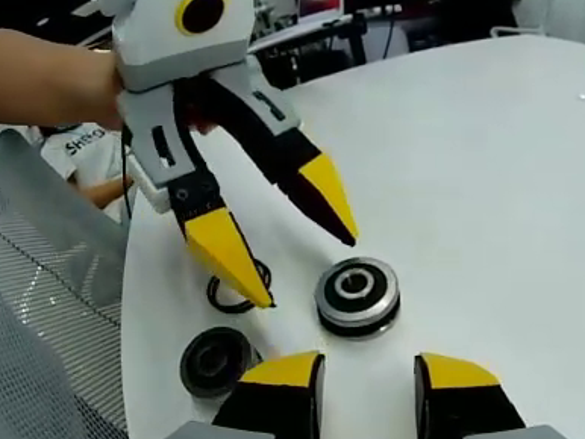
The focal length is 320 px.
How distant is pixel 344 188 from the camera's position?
0.256 meters

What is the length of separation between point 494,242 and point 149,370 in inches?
8.87

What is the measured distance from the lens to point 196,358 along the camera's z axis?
147 mm

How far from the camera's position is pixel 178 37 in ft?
0.423

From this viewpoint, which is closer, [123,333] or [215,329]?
[215,329]

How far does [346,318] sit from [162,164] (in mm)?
109

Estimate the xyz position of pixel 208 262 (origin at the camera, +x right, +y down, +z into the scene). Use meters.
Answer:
(-0.037, 0.019, 0.138)

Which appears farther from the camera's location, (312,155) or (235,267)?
(312,155)

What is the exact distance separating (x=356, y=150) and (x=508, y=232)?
0.172 m

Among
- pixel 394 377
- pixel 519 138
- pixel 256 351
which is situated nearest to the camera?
pixel 394 377

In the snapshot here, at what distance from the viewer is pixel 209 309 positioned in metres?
0.195

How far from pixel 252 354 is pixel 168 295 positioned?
0.327 feet

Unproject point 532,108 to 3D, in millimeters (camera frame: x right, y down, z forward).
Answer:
(276, -131, 281)

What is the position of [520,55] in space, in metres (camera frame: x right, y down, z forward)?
(0.461, -0.348, 0.479)

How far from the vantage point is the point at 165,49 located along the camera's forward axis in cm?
12.9

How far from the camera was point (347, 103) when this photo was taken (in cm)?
42.4

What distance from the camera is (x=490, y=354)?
11.6 cm

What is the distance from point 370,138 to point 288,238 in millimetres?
155

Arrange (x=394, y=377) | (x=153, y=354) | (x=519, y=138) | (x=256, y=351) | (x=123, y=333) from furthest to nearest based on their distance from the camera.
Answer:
(x=519, y=138) → (x=123, y=333) → (x=153, y=354) → (x=256, y=351) → (x=394, y=377)

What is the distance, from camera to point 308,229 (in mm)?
229

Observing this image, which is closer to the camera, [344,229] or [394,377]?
[394,377]

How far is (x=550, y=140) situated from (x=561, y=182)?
0.251ft

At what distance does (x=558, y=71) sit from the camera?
1.199ft
